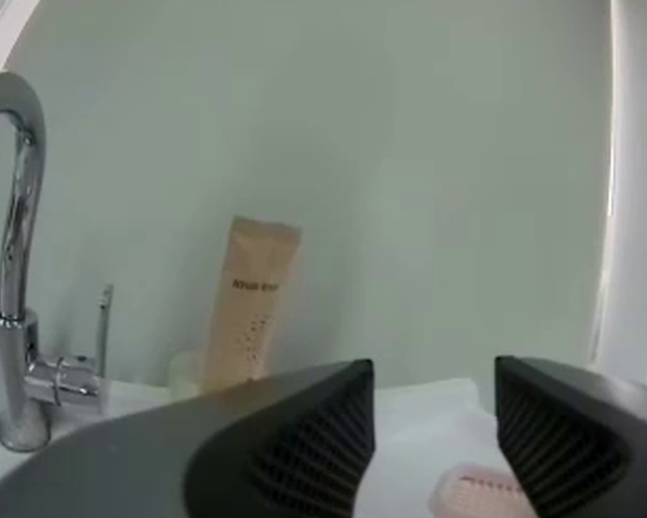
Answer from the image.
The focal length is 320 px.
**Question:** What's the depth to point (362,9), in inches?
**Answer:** 19 inches

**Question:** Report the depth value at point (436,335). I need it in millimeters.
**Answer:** 572 millimeters

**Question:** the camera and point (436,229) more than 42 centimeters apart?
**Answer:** yes

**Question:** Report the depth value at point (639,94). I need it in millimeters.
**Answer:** 669 millimeters

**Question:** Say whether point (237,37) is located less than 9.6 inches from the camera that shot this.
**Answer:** no

